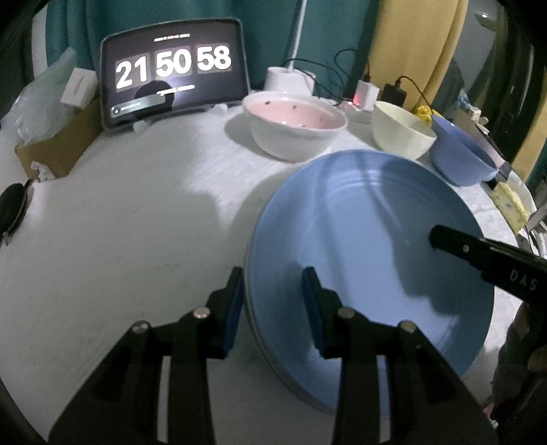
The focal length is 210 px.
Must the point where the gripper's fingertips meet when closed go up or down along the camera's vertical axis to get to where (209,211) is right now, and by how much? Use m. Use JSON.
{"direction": "up", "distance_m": 0.043}

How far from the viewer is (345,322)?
7.1cm

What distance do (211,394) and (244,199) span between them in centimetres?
15.9

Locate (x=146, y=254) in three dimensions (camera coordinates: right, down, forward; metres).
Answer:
(-0.097, 0.026, 0.140)

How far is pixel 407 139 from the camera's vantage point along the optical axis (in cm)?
24.0

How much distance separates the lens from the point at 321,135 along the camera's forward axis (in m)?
0.185

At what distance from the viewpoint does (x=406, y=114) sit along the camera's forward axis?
293mm

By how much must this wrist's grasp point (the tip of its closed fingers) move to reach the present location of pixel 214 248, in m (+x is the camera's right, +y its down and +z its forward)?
(-0.043, -0.014, 0.023)

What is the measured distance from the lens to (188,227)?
0.162 m

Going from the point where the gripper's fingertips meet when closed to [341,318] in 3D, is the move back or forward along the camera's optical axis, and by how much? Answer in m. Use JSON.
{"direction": "back", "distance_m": 0.057}

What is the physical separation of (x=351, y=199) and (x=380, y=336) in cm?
12.2

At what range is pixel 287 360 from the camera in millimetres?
82

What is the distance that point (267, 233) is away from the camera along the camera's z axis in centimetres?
12.6

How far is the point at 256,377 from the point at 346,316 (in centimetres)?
7.3

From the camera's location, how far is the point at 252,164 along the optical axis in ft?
0.731

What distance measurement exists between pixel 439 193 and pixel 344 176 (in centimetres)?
9.7

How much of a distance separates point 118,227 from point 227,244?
0.103 metres

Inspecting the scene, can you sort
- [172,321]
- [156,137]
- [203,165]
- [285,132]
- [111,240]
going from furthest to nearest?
[156,137] → [203,165] → [285,132] → [111,240] → [172,321]

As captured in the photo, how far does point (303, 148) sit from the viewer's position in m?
0.204

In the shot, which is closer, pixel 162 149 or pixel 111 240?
pixel 111 240

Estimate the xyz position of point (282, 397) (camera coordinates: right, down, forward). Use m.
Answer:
(0.007, 0.107, 0.093)

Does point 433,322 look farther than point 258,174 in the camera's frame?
No

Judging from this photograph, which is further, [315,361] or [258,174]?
[258,174]

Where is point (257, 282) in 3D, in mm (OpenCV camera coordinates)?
(-8, 32, 106)

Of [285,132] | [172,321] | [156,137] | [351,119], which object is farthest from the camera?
[351,119]

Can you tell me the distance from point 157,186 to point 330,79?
41.1 centimetres

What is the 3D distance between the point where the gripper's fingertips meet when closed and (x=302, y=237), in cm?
3.5
